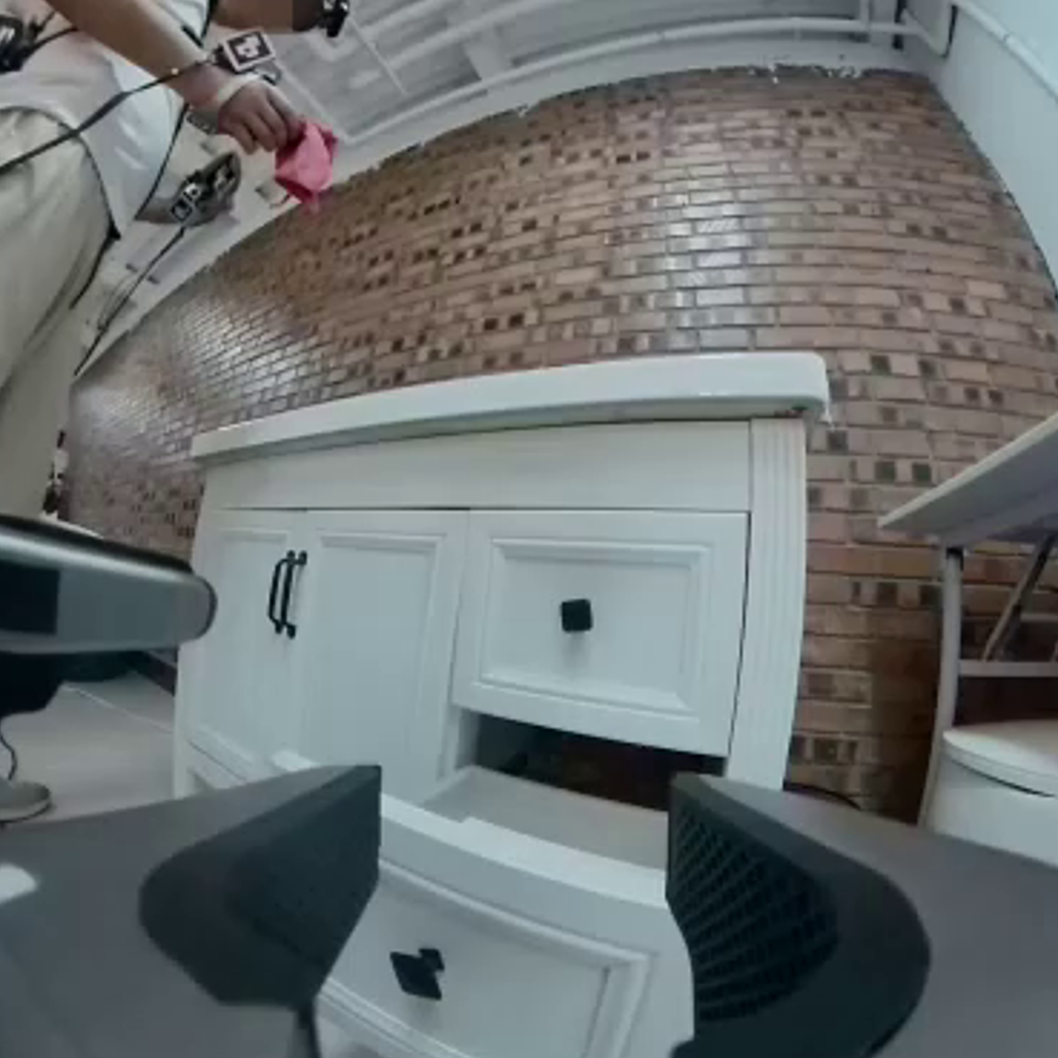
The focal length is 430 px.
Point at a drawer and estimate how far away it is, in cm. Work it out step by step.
Position in the image: (594, 623)
Opposite edges: (462, 612), (742, 635)
Span in pixels = sqrt((742 - 462)**2 + (635 - 612)**2) = 281 px
Actual span ~ 28.1 cm
Depth = focal length * actual span / span in pixels = 430 * 28.1 / 281 = 43.0 cm
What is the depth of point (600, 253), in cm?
98.8
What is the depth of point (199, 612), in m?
0.125
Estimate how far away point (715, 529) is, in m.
0.372
